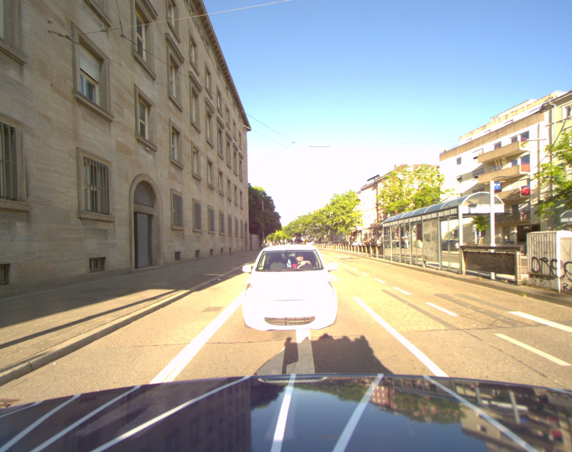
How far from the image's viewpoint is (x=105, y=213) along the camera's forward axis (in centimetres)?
1045

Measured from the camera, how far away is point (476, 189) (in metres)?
36.5

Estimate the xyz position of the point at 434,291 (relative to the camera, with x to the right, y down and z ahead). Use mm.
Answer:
(4514, 2007, 7593)

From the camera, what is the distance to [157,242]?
14.3 meters

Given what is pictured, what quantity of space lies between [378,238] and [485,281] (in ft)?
182

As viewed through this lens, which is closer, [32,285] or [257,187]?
[32,285]

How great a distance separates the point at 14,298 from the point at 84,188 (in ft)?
13.7

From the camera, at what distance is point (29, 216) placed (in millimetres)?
7549

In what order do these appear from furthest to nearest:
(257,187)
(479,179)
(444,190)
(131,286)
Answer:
(257,187), (444,190), (479,179), (131,286)

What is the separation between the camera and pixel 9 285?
6.86 meters

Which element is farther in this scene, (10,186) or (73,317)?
(10,186)

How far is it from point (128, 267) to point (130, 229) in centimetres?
170

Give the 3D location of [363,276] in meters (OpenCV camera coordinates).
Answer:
(3.46, 2.28, 11.29)

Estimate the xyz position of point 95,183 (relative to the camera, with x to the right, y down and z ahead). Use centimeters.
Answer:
(-749, -162, 1056)

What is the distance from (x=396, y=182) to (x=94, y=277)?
43922 mm

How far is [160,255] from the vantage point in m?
14.3

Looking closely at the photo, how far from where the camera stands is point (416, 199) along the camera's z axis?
40817 millimetres

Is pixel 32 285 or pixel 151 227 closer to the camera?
pixel 32 285

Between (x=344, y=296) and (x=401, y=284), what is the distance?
2797mm

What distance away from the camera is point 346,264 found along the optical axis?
17.0 meters

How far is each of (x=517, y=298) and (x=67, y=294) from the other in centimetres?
1259

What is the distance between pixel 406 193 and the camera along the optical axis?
4561cm

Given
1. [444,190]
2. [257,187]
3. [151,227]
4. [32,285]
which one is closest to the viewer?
[32,285]
